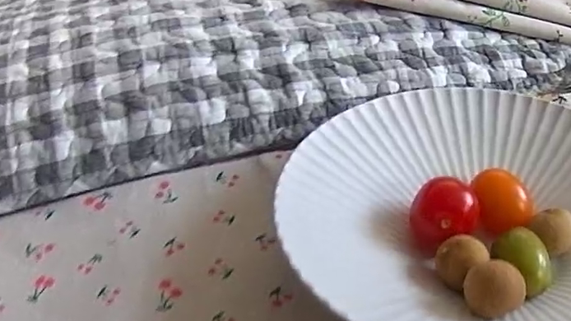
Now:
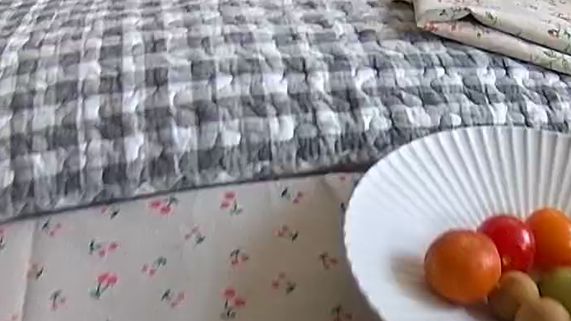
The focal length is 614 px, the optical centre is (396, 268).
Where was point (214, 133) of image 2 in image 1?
[144, 123]
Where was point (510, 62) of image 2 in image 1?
[448, 24]
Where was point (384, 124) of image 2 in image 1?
[319, 97]
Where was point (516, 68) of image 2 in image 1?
[454, 30]
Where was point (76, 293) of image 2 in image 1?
[14, 299]
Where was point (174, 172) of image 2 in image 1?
[106, 166]
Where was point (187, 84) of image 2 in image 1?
[114, 76]
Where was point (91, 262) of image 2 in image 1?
[28, 267]
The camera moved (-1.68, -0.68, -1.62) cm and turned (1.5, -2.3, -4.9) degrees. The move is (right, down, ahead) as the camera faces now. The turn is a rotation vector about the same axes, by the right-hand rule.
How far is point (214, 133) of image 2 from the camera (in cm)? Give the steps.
In image 1: (144, 123)
Lens distortion: too large to triangulate
Depth ~ 36.4 cm
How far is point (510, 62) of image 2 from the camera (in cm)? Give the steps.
In image 1: (448, 24)
Lens distortion: too large to triangulate
Depth ~ 44.2 cm
